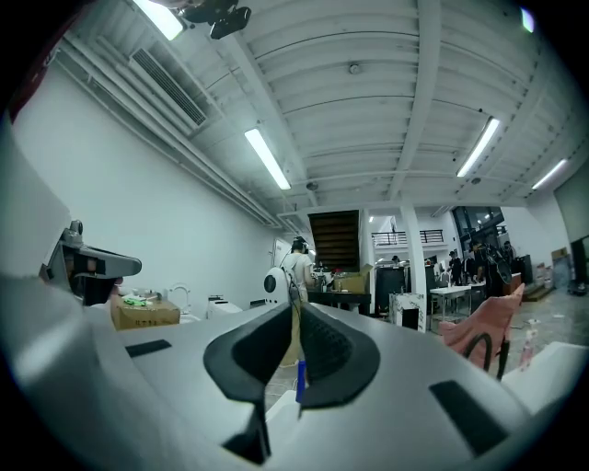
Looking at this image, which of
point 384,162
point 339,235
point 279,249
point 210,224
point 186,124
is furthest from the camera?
point 279,249

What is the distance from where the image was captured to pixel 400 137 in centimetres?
149.6

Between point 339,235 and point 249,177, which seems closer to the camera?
point 249,177

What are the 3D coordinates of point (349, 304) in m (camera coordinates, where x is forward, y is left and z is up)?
(2.645, -1.127, -1.513)

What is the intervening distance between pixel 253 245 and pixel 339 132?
316.8 centimetres

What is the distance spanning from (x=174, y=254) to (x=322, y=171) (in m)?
2.84

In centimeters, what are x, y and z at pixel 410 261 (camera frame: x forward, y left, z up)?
(234.6, -236.2, -59.8)

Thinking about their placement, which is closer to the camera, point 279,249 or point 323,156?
point 323,156

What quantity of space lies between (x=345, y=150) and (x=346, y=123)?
471mm

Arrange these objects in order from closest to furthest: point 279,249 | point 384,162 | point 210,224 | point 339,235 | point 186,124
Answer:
point 186,124
point 384,162
point 210,224
point 339,235
point 279,249

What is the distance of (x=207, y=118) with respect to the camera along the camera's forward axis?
4.153 ft

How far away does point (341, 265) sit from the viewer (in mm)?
4547

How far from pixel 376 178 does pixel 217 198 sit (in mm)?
3210

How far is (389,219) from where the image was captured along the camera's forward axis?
783.8 centimetres

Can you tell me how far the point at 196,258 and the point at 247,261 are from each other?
1400mm

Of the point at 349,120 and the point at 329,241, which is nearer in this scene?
the point at 349,120

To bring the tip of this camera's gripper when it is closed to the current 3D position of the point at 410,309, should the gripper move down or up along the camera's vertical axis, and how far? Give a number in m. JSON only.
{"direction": "down", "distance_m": 1.156}

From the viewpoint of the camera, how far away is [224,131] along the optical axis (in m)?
1.63

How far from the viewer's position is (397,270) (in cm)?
248.2

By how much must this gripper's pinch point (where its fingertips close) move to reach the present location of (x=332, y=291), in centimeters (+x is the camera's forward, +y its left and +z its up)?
(250.4, -74.2, -112.0)

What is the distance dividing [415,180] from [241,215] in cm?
397.9

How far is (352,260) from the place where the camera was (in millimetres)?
4451

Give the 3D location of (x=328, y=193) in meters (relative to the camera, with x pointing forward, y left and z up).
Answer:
(3.095, -0.741, 0.903)

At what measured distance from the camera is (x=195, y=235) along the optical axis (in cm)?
204.5

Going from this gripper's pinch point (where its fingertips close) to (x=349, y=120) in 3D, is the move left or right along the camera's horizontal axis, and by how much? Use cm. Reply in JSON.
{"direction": "right", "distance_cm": 69.8}

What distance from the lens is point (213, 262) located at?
2.35m

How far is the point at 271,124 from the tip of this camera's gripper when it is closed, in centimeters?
214.0
